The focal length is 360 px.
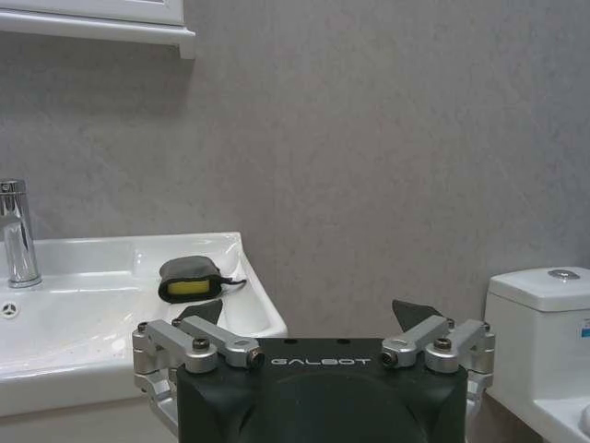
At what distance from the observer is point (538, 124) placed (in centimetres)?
97.5

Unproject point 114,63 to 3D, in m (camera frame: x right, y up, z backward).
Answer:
(-0.347, 0.320, -0.708)

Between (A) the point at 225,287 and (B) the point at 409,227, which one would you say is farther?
(B) the point at 409,227

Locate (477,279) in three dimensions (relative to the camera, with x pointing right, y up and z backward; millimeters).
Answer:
(517, -151, -991)

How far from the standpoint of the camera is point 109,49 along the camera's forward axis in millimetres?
702

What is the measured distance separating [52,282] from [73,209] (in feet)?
0.491

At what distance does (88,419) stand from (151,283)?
13.97 inches

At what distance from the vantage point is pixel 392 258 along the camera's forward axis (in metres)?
0.921

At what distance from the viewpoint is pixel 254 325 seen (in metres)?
0.434

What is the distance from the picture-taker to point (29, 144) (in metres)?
0.691

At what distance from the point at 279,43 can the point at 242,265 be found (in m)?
0.488

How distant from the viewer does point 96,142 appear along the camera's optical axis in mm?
720

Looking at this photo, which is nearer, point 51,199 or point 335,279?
point 51,199

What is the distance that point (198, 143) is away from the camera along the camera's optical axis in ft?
2.525

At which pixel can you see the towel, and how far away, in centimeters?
(191, 278), 57.4 centimeters

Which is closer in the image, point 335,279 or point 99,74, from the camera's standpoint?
point 99,74

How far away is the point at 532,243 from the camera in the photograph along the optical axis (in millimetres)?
1019

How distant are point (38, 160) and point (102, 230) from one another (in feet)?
0.586
